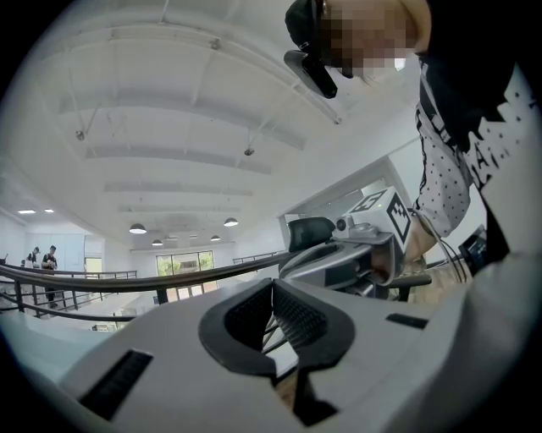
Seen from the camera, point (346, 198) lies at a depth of 427 cm.
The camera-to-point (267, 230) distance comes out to 496 cm.
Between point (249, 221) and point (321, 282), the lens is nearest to point (321, 282).
